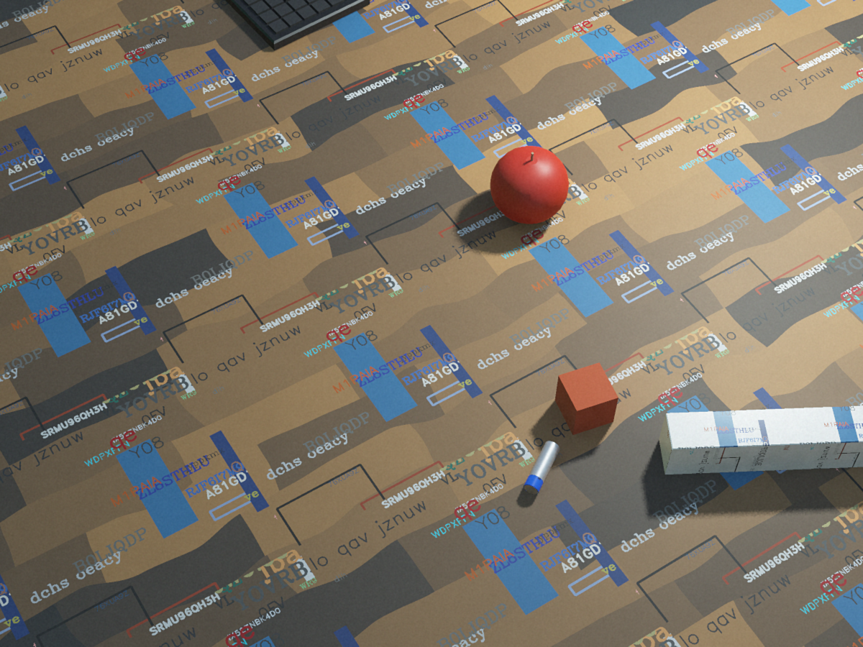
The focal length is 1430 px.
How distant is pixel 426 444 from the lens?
4.257 ft

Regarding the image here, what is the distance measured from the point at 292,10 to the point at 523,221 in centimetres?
39.9

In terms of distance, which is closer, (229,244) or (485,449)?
(485,449)

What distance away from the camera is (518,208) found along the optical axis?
1.408m

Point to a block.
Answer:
(586,398)

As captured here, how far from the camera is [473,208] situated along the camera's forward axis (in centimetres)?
146.4

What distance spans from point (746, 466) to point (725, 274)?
0.225 meters

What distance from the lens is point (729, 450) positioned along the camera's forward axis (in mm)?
1252

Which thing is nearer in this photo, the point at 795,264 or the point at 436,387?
the point at 436,387

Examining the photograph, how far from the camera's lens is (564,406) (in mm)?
1305

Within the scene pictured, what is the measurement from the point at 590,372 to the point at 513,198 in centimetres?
20.9

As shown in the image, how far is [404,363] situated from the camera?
4.429 feet

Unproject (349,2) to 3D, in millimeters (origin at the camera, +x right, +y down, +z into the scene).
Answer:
(-93, -364, 1626)

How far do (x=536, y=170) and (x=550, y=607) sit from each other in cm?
43.4

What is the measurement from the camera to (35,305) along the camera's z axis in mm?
1385

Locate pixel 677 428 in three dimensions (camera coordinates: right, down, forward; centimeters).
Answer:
(21.6, 9.2, 125.8)

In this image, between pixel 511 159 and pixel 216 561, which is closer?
pixel 216 561

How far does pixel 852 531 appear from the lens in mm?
1250
